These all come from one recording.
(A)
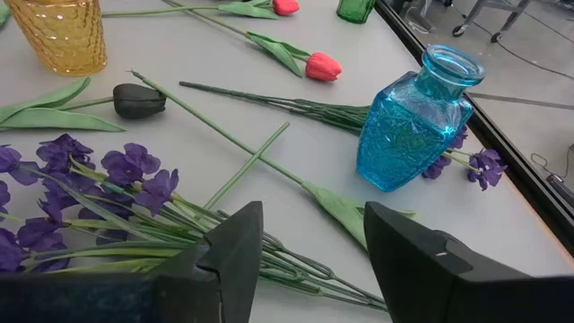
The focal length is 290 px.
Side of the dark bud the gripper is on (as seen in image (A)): right
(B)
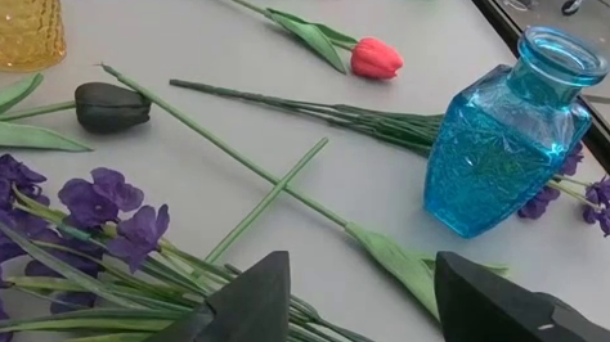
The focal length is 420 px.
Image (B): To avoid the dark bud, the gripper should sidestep right.
